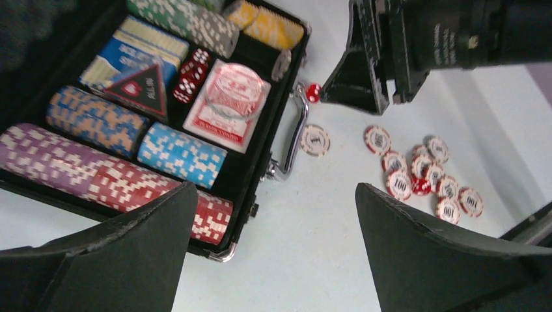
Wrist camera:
how far r the fingers from the white chip at 376,136
10.3 inches
Measure the sideways offset of the case at 60,56 from the jaws.
Left by 7.3 inches
How far is the case at 60,56 in front of your fingers, counting only the direction they point?
5.4 inches
